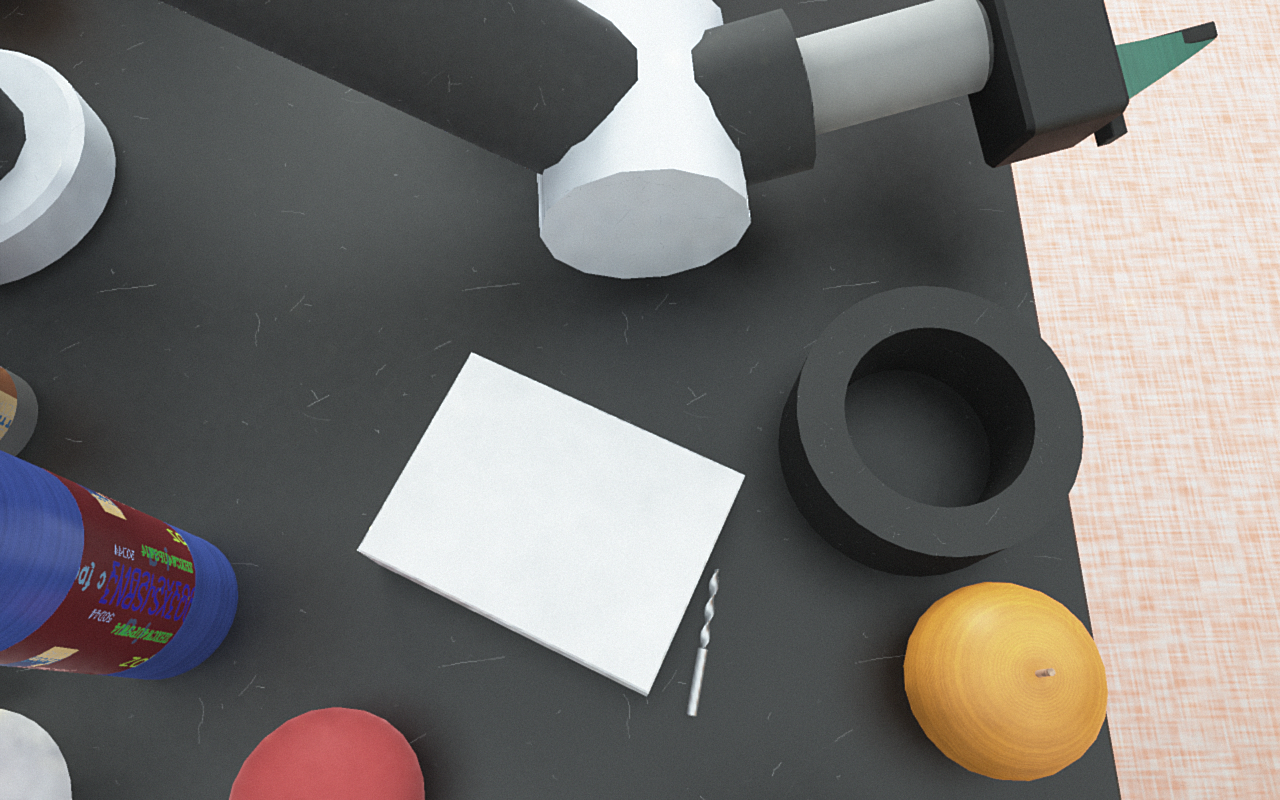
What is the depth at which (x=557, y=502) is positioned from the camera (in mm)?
363

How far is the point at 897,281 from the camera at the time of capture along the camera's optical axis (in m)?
0.437

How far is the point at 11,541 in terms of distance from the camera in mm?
246

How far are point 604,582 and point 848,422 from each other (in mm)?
138

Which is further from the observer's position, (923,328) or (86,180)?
(86,180)

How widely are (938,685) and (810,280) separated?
0.196 metres

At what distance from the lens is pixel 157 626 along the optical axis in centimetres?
32.5

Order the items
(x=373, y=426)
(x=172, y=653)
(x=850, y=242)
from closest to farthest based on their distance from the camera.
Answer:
(x=172, y=653) < (x=373, y=426) < (x=850, y=242)

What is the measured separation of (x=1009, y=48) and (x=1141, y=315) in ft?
3.378

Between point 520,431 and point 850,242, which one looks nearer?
point 520,431

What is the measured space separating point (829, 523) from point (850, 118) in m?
0.170

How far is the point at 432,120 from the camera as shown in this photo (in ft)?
1.111

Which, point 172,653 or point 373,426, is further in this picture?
point 373,426

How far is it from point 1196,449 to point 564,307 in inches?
41.82

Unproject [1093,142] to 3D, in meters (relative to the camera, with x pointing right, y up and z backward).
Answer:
(0.663, 0.376, -1.329)

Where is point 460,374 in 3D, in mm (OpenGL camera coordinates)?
(-75, 11, -381)

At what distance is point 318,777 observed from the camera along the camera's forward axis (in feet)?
0.997

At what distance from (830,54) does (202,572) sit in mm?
324

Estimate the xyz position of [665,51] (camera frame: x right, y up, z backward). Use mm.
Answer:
(10, 138, -359)

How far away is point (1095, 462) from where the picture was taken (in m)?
1.165

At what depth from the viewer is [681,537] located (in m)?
0.359

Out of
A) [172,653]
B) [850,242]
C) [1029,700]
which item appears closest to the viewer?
[1029,700]

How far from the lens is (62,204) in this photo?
416mm
